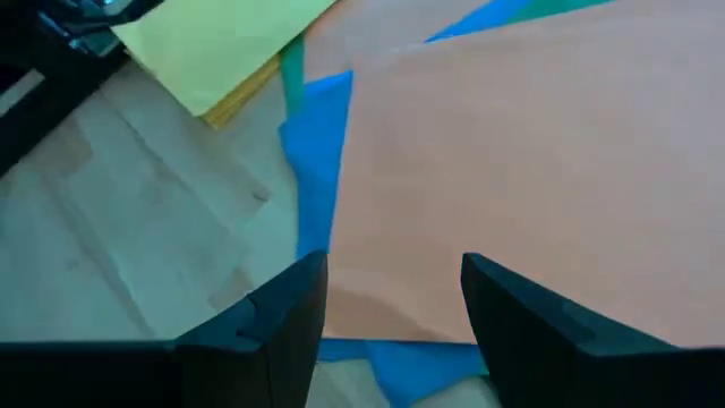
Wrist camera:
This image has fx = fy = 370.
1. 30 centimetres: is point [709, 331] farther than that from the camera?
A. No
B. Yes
A. No
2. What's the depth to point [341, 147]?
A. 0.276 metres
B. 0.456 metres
A. 0.276 metres
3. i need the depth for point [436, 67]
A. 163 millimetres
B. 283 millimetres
B. 283 millimetres
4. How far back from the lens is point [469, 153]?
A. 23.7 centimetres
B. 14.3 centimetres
A. 23.7 centimetres
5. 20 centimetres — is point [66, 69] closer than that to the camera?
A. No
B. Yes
A. No
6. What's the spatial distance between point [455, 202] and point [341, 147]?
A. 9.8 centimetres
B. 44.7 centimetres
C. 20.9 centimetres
A. 9.8 centimetres
